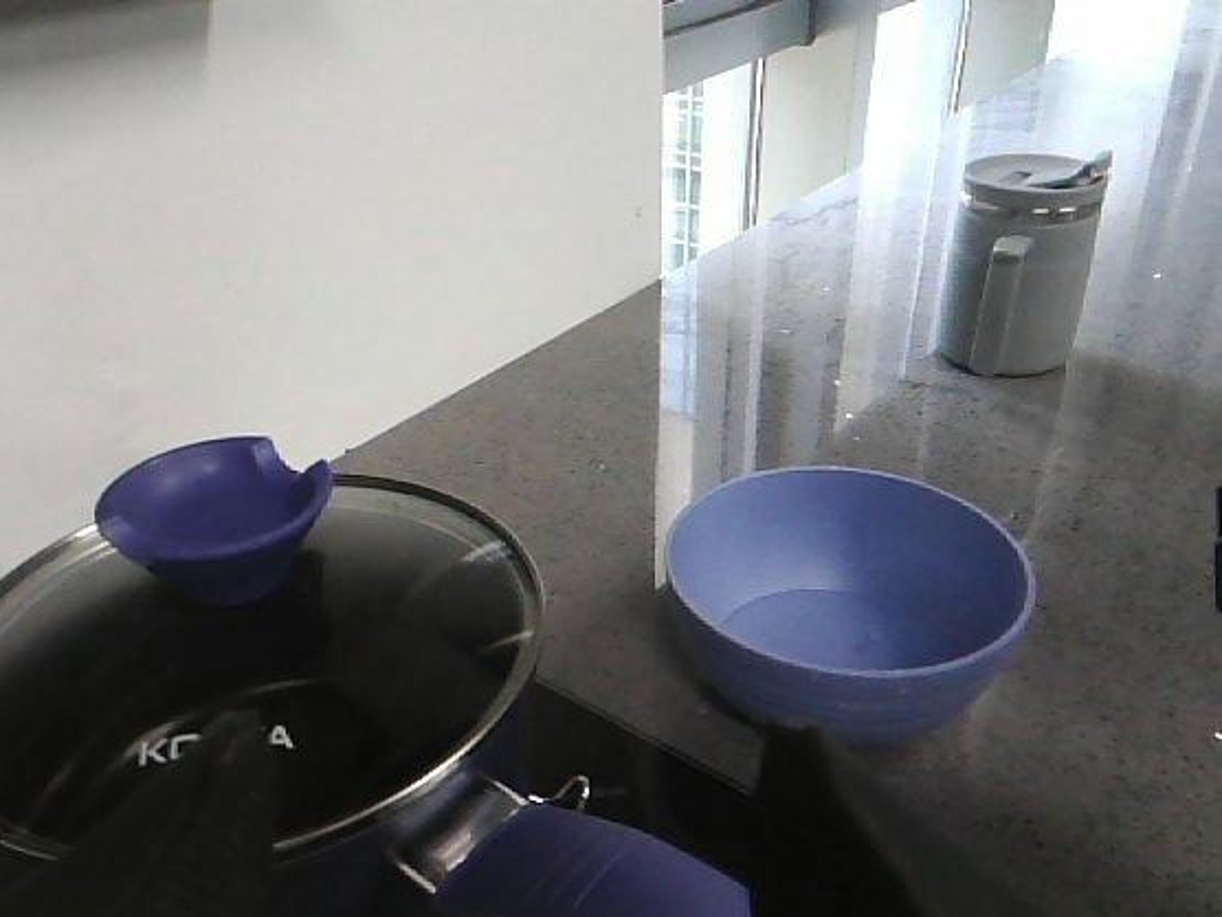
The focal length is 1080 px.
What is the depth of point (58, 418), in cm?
52.3
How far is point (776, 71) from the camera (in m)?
1.635
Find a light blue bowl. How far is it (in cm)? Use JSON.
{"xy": [853, 603], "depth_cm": 51.8}
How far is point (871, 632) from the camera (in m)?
0.501
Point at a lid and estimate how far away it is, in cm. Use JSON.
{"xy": [86, 671], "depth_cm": 29.1}
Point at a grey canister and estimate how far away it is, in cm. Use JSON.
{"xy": [1029, 210], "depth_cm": 66.7}
